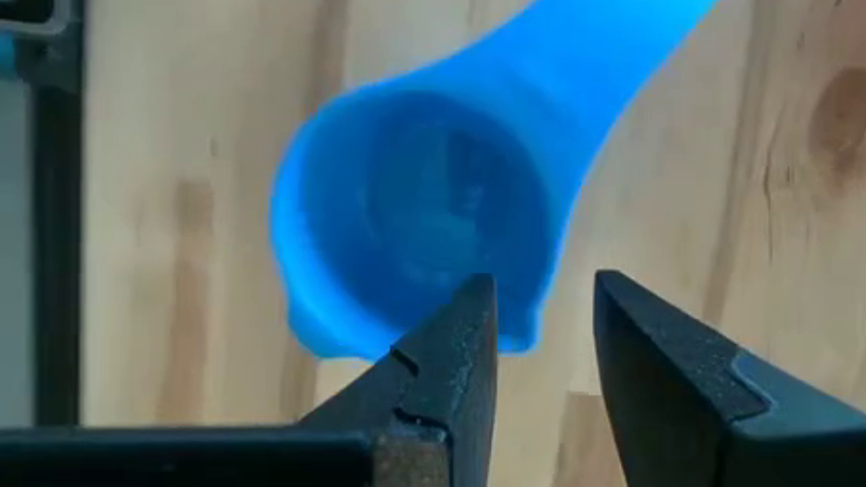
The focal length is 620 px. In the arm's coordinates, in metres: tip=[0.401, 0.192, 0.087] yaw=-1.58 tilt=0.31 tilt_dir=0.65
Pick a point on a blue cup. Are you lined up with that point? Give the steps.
Blue cup: at (436, 163)
Spot straight below the gripper: (584, 218)
Error right in the picture ~ -0.040 m
Error up in the picture ~ 0.020 m
Picture right, in the arm's axes = (cos(yaw), sin(yaw)) = (cos(-1.58), sin(-1.58)) = (-0.009, -1.000)
Picture up, in the arm's axes = (-sin(yaw), cos(yaw)) = (1.000, -0.009)
Move = error right * picture right + error up * picture up = -0.040 * (-0.009, -1.000) + 0.020 * (1.000, -0.009) = (0.020, 0.040) m
Goal = tip + move = (0.401, 0.192) + (0.020, 0.040) = (0.421, 0.232) m
Length of the move = sqrt(0.020**2 + 0.040**2) = 0.045 m
Lined up (within 0.02 m)? 0.045 >= 0.02, so no
